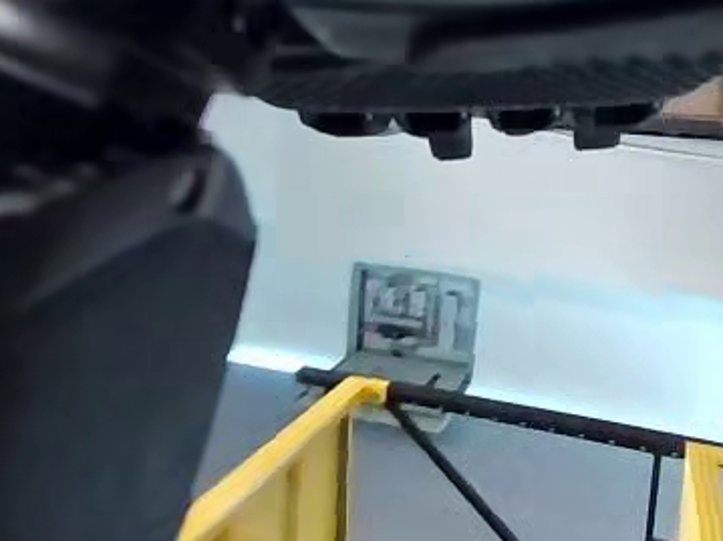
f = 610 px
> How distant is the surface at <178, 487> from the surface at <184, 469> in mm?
2 mm
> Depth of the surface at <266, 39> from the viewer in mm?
62 mm
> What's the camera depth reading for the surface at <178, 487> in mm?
76 mm
